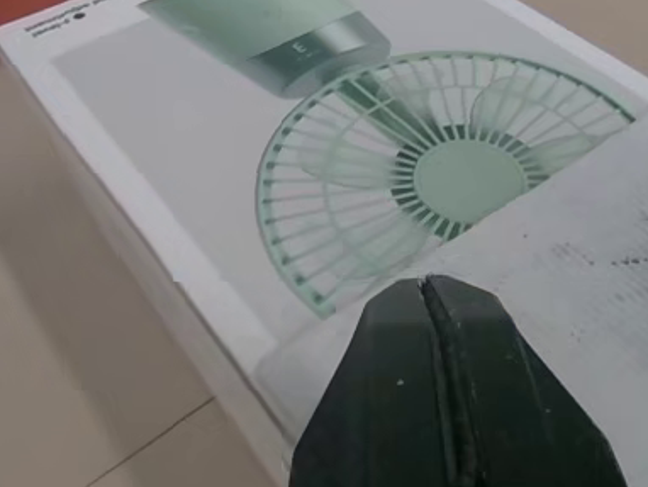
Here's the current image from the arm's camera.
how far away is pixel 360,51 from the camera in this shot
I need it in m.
0.214m from the camera.
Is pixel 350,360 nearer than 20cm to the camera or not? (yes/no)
Yes
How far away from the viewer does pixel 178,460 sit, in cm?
About 22.8cm from the camera.
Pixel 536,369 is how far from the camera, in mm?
About 70mm from the camera.
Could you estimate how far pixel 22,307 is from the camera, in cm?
Pixel 22,307 sits about 27.7cm away.
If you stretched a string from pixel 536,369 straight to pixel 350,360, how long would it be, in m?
It comes to 0.020m.
